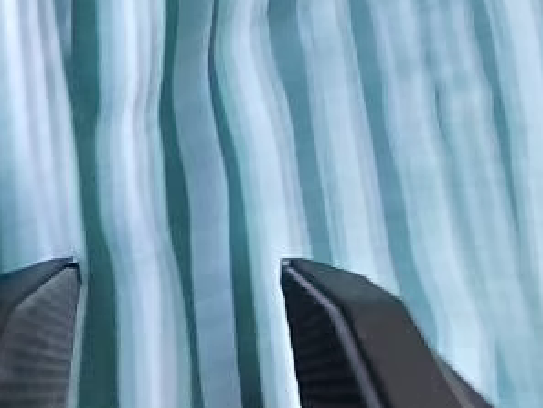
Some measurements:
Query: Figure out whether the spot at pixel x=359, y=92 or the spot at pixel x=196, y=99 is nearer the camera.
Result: Pretty sure it's the spot at pixel x=196, y=99.
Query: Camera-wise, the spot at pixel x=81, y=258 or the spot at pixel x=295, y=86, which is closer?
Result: The spot at pixel x=81, y=258 is closer to the camera.
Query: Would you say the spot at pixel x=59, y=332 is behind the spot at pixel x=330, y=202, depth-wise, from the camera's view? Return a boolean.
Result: False
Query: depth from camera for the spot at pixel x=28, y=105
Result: The spot at pixel x=28, y=105 sits about 4.1 in away.
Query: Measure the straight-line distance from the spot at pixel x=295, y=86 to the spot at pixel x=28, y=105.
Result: Looks like 2.9 in.
